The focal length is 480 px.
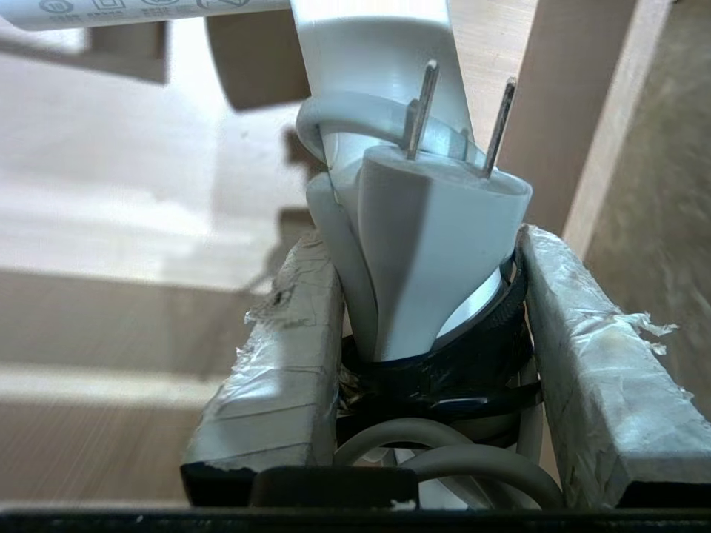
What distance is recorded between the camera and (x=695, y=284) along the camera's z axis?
0.28m

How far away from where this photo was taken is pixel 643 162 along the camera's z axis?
319 millimetres

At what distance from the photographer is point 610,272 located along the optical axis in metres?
0.34

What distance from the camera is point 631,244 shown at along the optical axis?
0.33 meters

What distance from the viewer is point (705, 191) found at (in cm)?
27.6

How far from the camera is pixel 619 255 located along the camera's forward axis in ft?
1.11

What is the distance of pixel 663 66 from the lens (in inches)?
12.01
